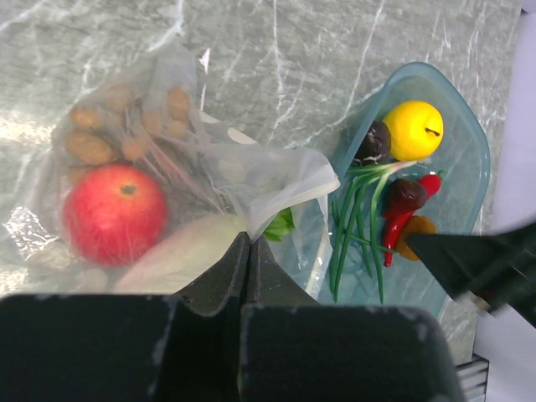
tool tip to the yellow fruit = 34.5 cm
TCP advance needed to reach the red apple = 6.3 cm
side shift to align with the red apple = 10.7 cm left
